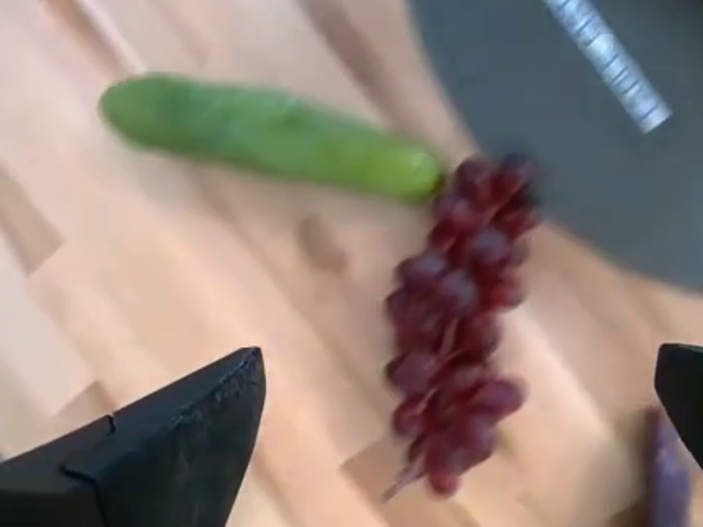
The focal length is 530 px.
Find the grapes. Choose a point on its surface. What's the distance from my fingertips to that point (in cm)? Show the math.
Where the fingertips would meet: at (465, 368), depth ~ 10.9 cm
Grapes: at (454, 341), depth ~ 23.8 cm
Forward = object depth - fingertip depth = 23.8 - 10.9 = 12.9 cm
Right of the fingertips ~ 0.7 cm
Down from the fingertips ~ 1.0 cm
Straight-line distance = sqrt(forward**2 + right**2 + down**2) = sqrt(12.9**2 + 0.7**2 + 1.0**2) = 13.0 cm
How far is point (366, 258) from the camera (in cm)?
27.1
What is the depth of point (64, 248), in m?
0.29
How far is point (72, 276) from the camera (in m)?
0.30
